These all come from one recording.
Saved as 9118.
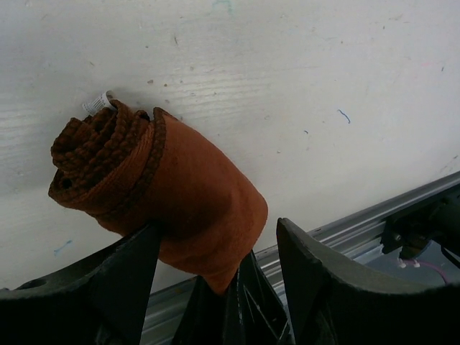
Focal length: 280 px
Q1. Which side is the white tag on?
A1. left

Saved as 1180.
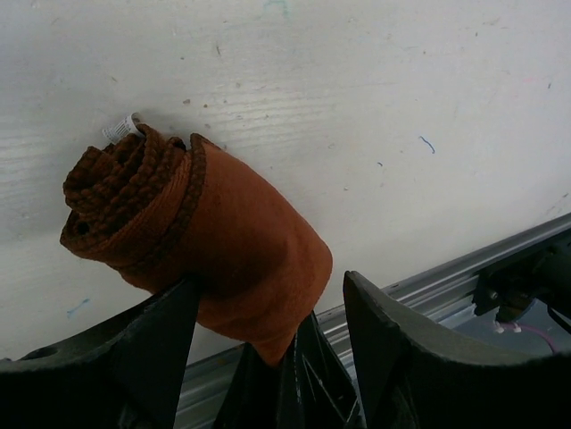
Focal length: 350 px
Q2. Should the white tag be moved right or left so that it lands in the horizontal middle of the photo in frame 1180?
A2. right

